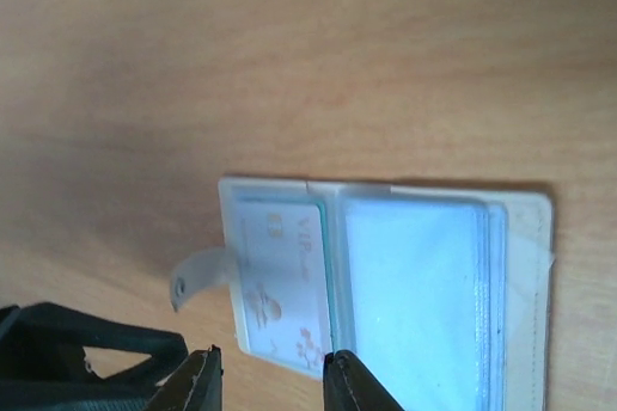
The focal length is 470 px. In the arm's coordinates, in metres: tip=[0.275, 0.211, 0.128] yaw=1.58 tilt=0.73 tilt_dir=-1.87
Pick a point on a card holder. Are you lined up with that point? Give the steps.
Card holder: pixel (425, 281)
Where the gripper would land, going straight down: (462, 243)
Gap right in the picture ≈ -0.012 m
Gap up in the picture ≈ -0.019 m
Picture right, in the arm's axes = (cos(yaw), sin(yaw)) = (cos(1.58), sin(1.58)) = (-0.009, 1.000)
Picture up, in the arm's axes = (-sin(yaw), cos(yaw)) = (-1.000, -0.009)
Move = gap right × picture right + gap up × picture up = -0.012 × (-0.009, 1.000) + (-0.019) × (-1.000, -0.009) = (0.019, -0.012) m
New position = tip + move = (0.275, 0.211) + (0.019, -0.012) = (0.294, 0.199) m
Distance to move = √(0.019² + (-0.012)²) = 0.022 m
Lined up (within 0.02 m)? 0.022 ≥ 0.02, so no
